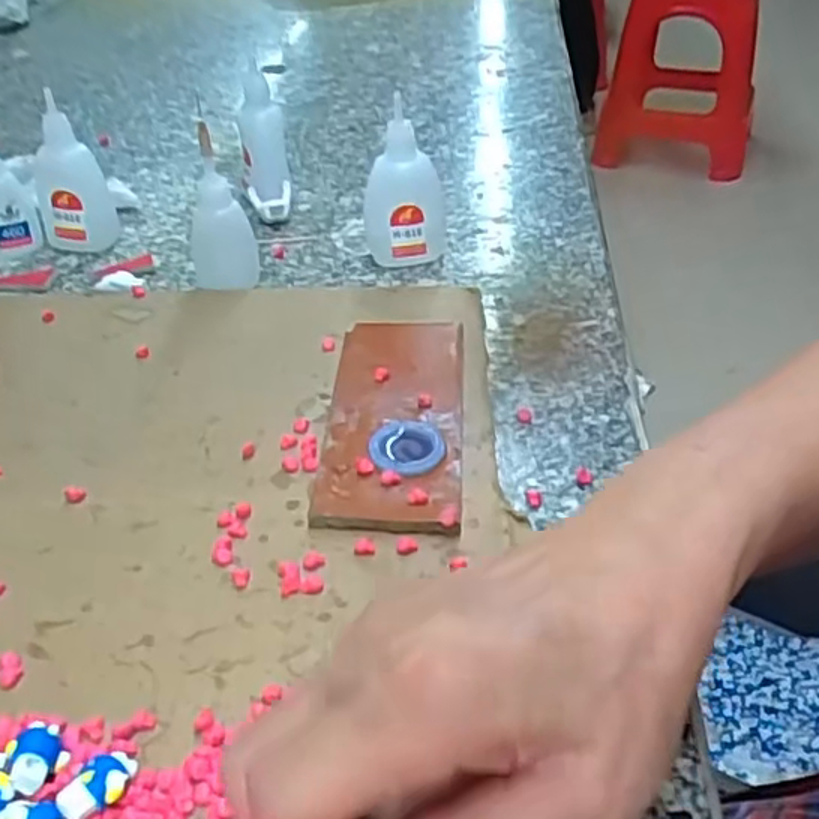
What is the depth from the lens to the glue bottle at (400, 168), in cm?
47.8
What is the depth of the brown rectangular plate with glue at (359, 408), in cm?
37.9
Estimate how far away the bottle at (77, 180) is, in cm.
50.7
